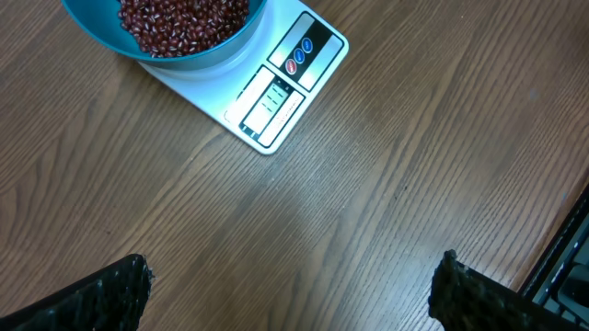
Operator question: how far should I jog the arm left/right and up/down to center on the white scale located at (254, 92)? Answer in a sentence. Relative to where the gripper currently aims, the white scale lies 0.042 m to the left and 0.007 m up.
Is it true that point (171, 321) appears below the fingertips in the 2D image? Yes.
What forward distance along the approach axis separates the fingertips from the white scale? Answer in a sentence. Along the gripper's pointing direction, the white scale lies ahead of the fingertips by 0.232 m.
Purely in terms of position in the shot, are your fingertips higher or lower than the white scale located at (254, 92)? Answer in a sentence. The fingertips are lower in the shot.
